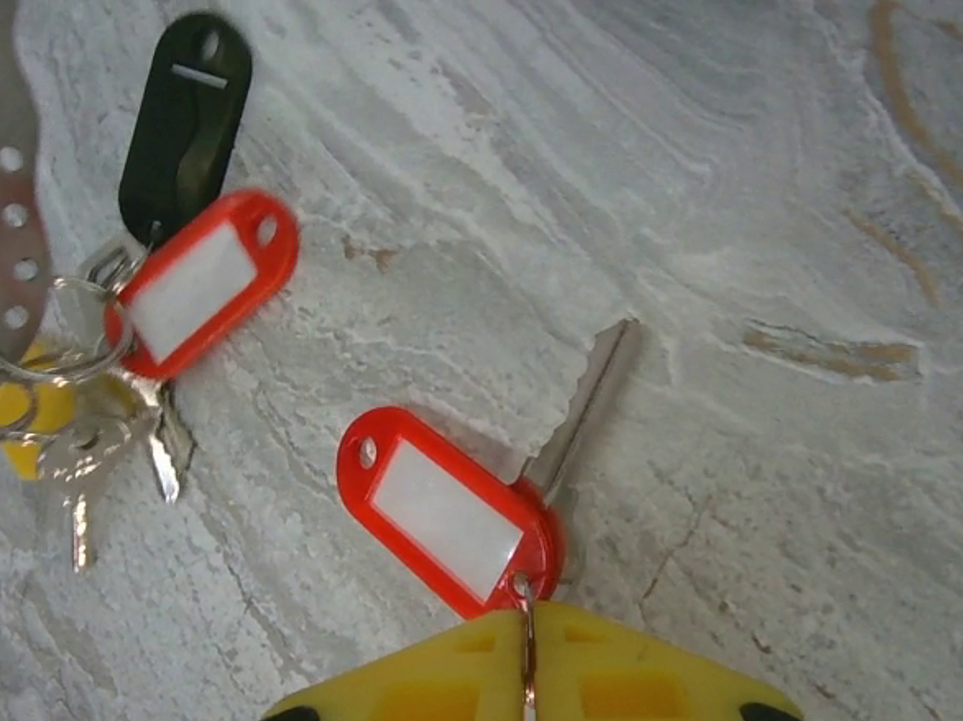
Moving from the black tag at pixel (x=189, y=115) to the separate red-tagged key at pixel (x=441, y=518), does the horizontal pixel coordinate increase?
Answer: Yes.
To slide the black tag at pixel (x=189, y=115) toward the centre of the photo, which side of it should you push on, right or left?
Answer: Left.
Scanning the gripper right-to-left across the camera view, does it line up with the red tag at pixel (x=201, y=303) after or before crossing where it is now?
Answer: After.
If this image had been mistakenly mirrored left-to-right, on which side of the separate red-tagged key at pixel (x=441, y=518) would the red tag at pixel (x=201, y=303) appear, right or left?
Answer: Right.
